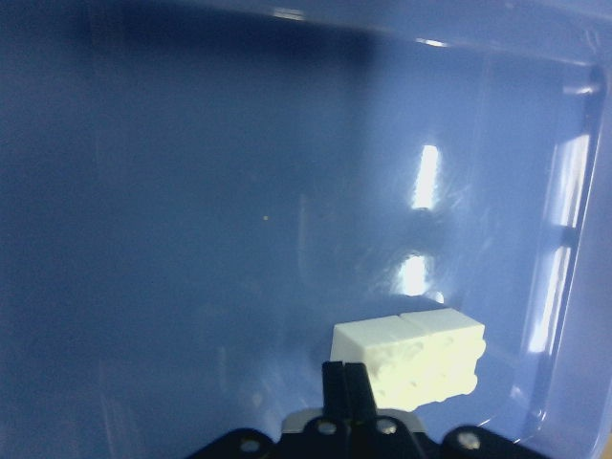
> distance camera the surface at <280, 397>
0.168 m.
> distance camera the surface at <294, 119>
0.143 m.
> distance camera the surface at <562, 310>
0.259 m.
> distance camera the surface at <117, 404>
0.136 m.
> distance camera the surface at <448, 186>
0.187 m.
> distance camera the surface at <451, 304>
0.206 m.
